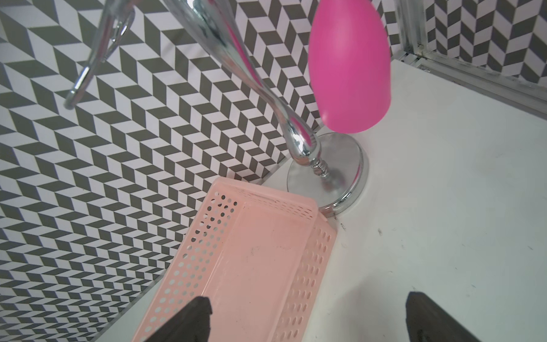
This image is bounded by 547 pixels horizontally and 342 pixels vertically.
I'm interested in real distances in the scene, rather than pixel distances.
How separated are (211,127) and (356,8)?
0.907 feet

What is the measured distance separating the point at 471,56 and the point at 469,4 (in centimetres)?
7.5

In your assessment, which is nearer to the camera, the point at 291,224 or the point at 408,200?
the point at 408,200

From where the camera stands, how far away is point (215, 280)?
38.8 cm

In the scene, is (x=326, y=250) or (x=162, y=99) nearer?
(x=326, y=250)

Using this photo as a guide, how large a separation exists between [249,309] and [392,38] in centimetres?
52.5

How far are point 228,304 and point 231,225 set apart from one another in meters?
0.134

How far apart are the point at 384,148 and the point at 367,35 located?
18.9cm

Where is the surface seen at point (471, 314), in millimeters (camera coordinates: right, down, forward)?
(192, 130, 172)

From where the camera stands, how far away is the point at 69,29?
0.859ft

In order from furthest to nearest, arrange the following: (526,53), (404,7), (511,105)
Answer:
(404,7), (526,53), (511,105)

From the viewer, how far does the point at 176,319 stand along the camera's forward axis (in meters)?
0.073

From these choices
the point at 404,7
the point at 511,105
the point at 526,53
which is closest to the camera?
the point at 511,105

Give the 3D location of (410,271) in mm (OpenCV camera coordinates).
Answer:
(159, 109, 218)

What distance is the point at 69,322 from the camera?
541 mm

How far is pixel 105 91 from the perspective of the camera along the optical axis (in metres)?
0.302

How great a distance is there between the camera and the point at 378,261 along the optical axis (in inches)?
9.56

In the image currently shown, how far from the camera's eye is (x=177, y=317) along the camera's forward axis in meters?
0.075

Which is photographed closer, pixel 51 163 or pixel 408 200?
pixel 408 200

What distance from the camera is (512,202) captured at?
19.2 centimetres

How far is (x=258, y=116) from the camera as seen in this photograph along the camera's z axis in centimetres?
38.5

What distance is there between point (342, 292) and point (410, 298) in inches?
7.75

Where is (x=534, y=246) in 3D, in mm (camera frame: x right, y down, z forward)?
(250, 67, 167)
